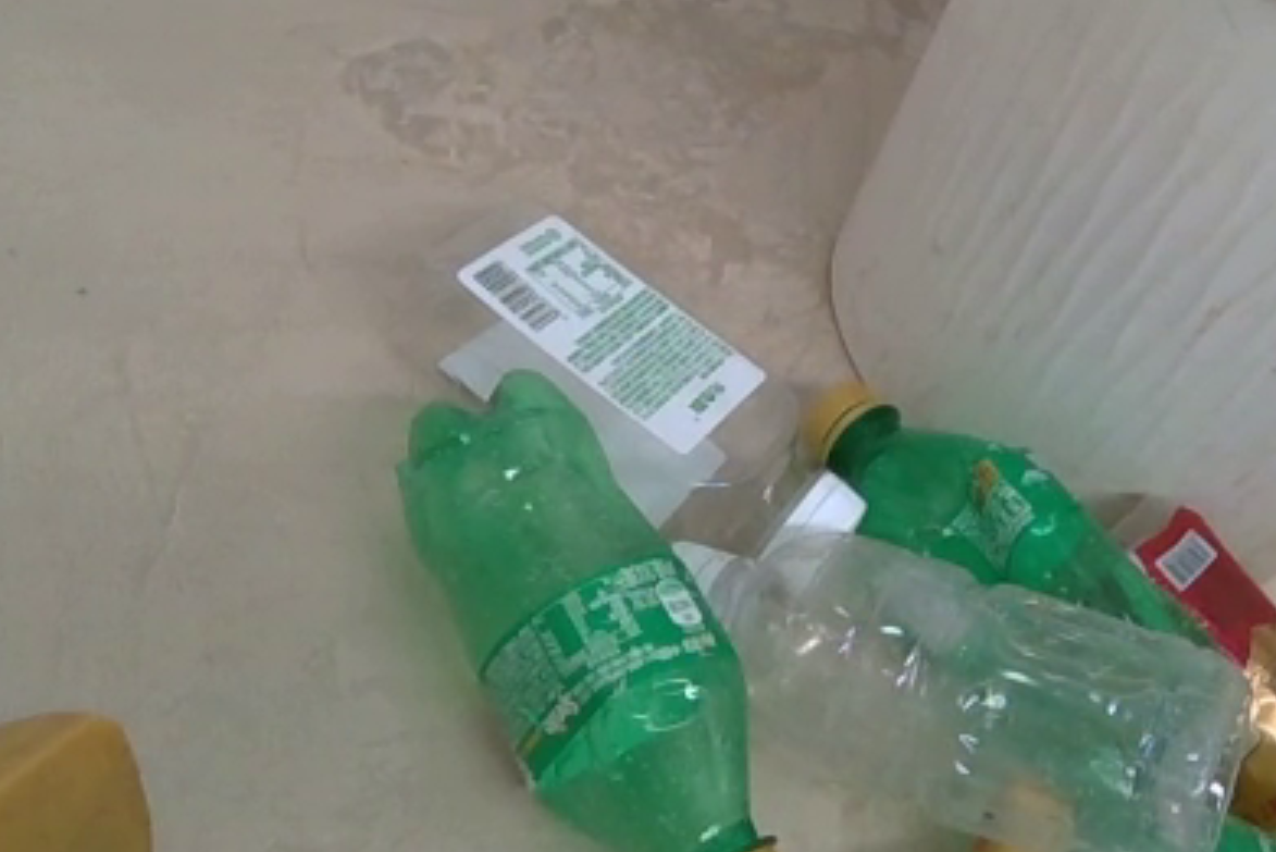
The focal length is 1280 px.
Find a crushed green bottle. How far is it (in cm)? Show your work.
Position in the image: (582, 647)
Edge pixels: (501, 722), (716, 618)
Size in the image = sqrt((716 - 501)^2 + (722 - 618)^2) = 239 px
True size: about 6.0 cm
Distance from the camera = focal length * true size / size in the image = 1280 * 6.0 / 239 = 32.1 cm
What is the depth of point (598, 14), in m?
0.607
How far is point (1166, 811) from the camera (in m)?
0.293
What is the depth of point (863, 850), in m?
0.361
